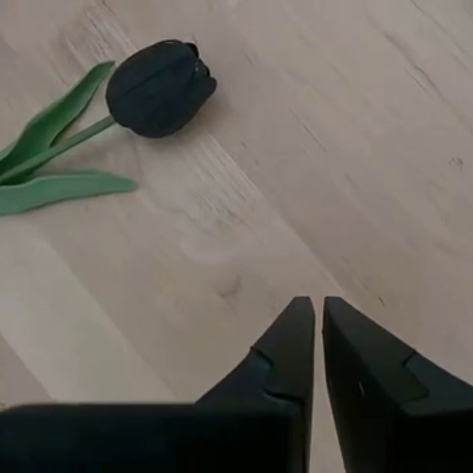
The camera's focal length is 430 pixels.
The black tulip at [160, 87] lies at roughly 6.7 inches from the camera.
